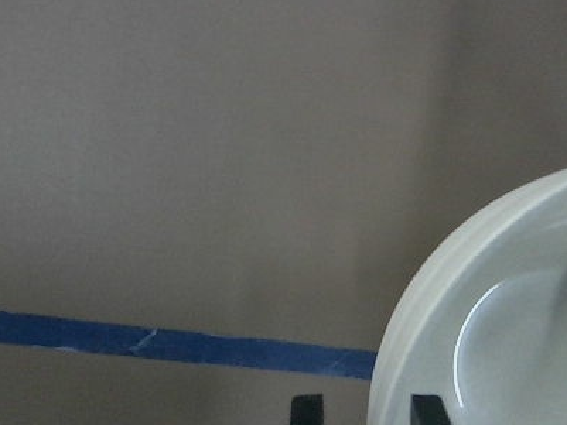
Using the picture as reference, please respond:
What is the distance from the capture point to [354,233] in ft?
0.711

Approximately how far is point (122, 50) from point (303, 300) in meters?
0.097

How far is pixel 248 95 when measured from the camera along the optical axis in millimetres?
205

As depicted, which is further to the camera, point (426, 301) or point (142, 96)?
point (142, 96)

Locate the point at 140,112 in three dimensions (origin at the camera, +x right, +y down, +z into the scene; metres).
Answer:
(-0.043, -0.031, 0.203)

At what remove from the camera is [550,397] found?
20.9 centimetres

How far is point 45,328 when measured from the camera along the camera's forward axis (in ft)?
0.707

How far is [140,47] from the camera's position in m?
0.199

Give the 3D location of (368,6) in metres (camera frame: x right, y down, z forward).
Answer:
(0.026, -0.064, 0.201)

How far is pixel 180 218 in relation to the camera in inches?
8.32

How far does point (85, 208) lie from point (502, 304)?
0.437 ft

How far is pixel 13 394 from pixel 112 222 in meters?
0.065

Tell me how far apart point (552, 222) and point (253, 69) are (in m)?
0.101

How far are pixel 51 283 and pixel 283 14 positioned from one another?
0.362 feet

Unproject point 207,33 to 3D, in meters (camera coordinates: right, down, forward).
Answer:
(-0.023, -0.054, 0.200)

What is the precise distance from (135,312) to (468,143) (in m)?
0.121

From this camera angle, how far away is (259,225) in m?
0.214

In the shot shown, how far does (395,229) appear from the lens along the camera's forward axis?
0.217m

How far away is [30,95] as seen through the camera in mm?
200

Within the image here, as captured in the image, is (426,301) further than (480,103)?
No
